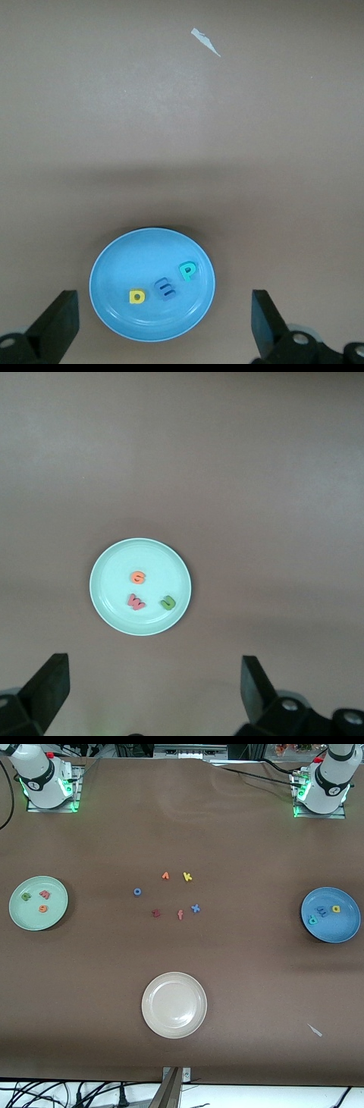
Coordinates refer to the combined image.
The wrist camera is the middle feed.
Under 30 cm from the camera, the green plate at 111,571? (yes/no) Answer: No
Length of the straight line joining the spot at 313,568 and the green plate at 111,571? Answer: 40.3 cm
What's the straight distance from the spot at 188,421 over to the spot at 210,385? Answer: 7.4 cm
Can you tell if the spot at 313,568 is more than 30 cm away from the camera? (yes/no) Answer: Yes
Depth of the spot at 173,533 from the viewer? Answer: 57.8 cm
From this vantage point, how far off is the spot at 210,385? Answer: 53.1 cm
Estimate depth: the spot at 188,421. Answer: 54.2 cm
